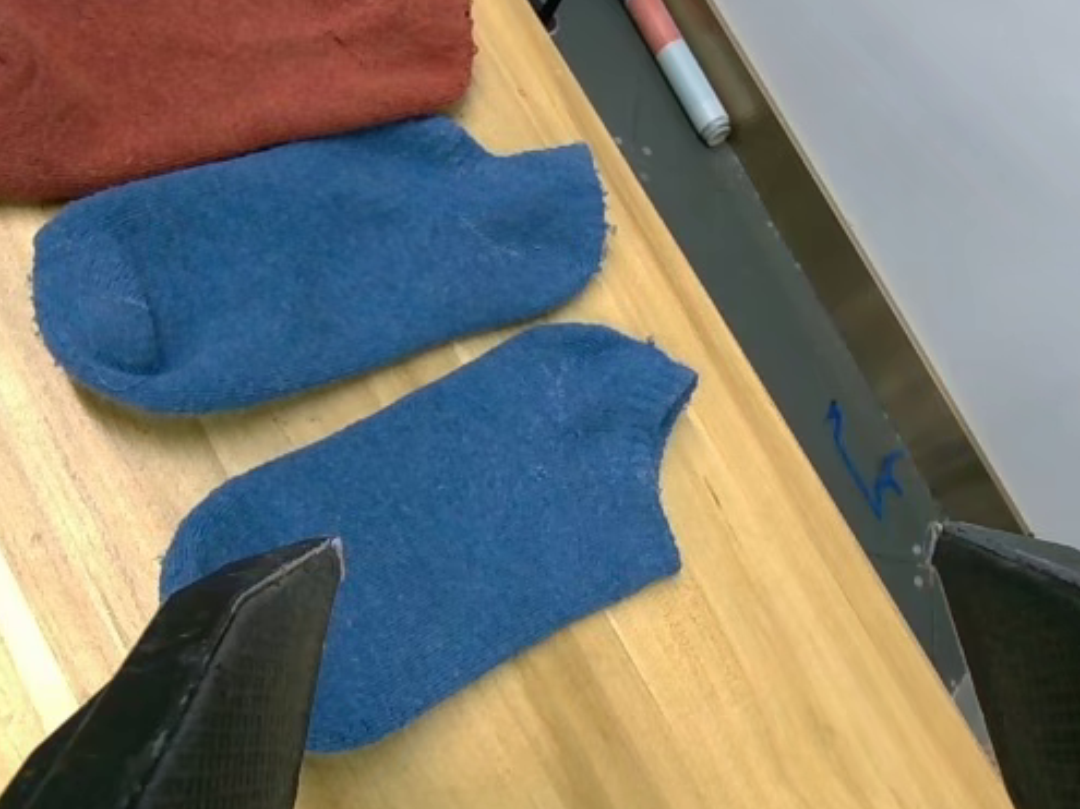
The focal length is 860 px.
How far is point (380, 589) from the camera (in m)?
0.23
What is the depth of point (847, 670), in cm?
29.3
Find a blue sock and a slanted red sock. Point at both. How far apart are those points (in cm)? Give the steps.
Blue sock: pixel (492, 504), depth ≈ 25.9 cm
Slanted red sock: pixel (40, 73), depth ≈ 24.3 cm
Difference in the image plane ≈ 18.0 cm
Depth difference = 25.9 − 24.3 = 1.6 cm
Distance = √(difference in the image plane² + depth difference²) = √(18.0² + 1.6²) = 18.1 cm
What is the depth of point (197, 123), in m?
0.26
